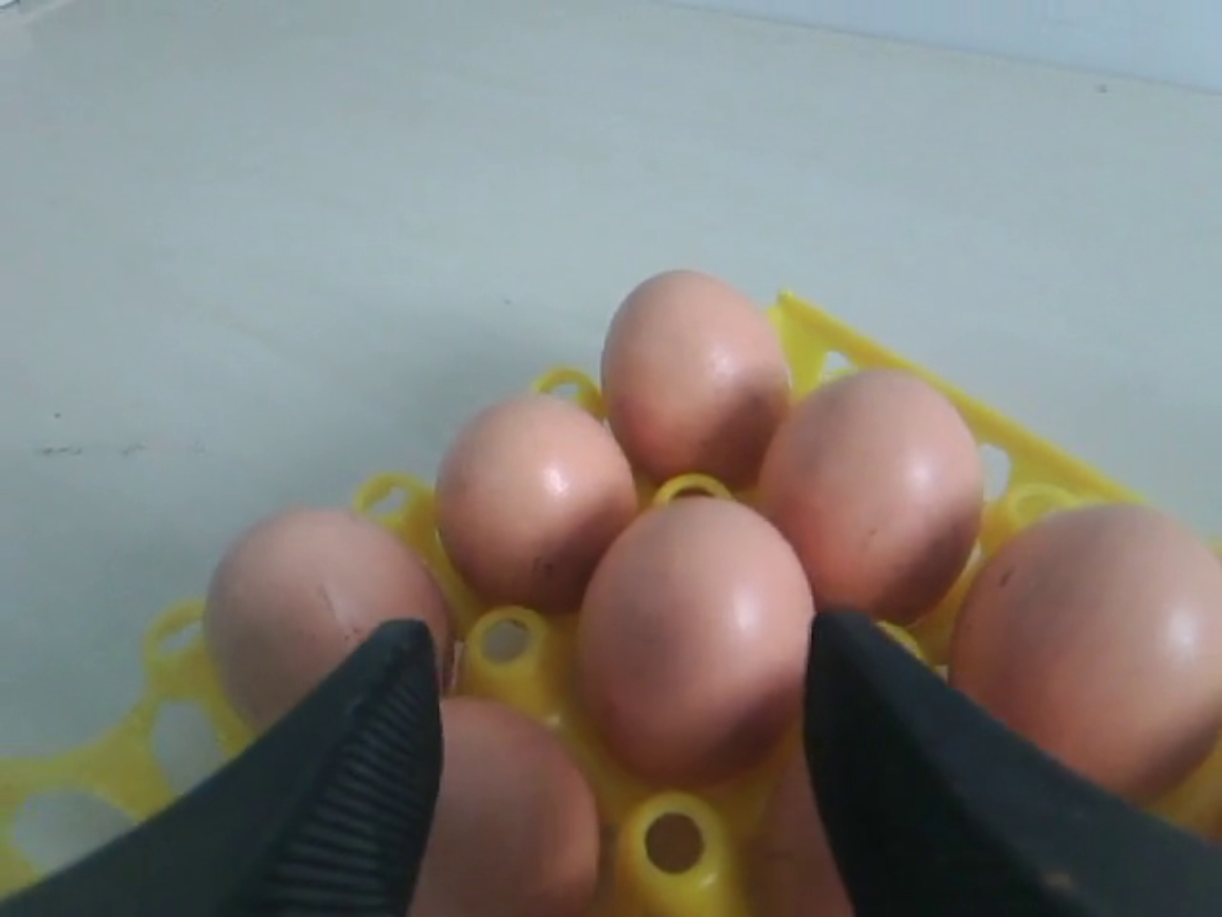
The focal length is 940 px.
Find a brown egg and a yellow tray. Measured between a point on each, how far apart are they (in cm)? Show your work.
Brown egg: pixel (871, 478), depth ~ 16.8 cm
Yellow tray: pixel (117, 768), depth ~ 19.8 cm
Offset across the image ~ 16.1 cm
Depth offset = 19.8 - 16.8 = 3.0 cm
Distance = sqrt(offset across the image**2 + depth offset**2) = sqrt(16.1**2 + 3.0**2) = 16.4 cm
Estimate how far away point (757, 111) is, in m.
0.398
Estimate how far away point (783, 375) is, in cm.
20.6
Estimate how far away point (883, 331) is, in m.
0.298
